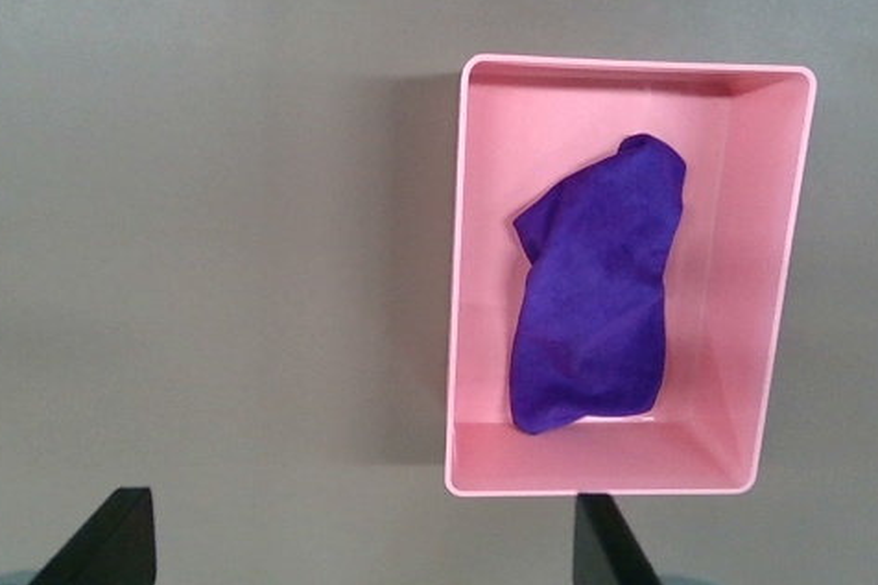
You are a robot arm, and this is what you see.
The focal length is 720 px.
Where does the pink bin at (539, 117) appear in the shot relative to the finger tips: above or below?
above
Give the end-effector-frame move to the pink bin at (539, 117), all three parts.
11.0 centimetres to the right / 11.6 centimetres up / 42.0 centimetres forward
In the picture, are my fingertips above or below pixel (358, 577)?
above
